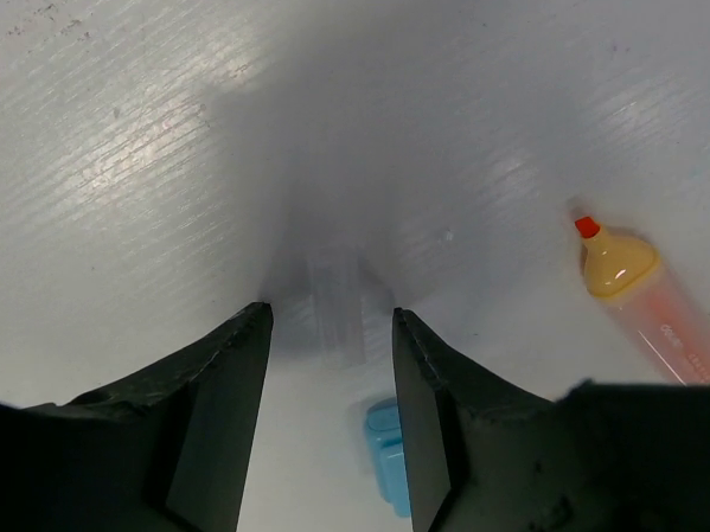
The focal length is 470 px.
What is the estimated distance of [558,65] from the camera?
124mm

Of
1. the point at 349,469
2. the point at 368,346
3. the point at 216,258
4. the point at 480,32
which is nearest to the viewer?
the point at 480,32

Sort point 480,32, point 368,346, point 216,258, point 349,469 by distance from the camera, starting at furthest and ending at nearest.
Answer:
point 349,469 > point 368,346 > point 216,258 > point 480,32

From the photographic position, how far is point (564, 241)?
14.9cm

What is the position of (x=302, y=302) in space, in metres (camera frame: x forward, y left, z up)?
(0.150, 0.017, -0.012)

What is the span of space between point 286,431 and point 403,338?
3.28 inches

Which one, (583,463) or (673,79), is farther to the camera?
(673,79)

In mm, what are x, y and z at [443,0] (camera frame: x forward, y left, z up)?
(114, -22, 65)

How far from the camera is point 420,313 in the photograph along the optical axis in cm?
15.7

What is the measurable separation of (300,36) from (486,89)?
5.1 cm

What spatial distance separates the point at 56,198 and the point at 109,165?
1.9 centimetres

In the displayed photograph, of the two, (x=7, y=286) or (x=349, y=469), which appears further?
(x=349, y=469)

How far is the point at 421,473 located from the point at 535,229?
87 millimetres

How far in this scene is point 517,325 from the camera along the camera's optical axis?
163 millimetres

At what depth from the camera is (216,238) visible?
137 millimetres

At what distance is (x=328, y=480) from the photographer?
19.1cm

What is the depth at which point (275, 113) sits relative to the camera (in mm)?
122

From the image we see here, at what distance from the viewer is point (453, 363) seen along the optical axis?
3.79 inches

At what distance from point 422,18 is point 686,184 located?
9.7cm

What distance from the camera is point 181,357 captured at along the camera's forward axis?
0.319 ft

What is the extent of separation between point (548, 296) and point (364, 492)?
0.11 m

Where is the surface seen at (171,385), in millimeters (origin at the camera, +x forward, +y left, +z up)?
(81, 32, -21)
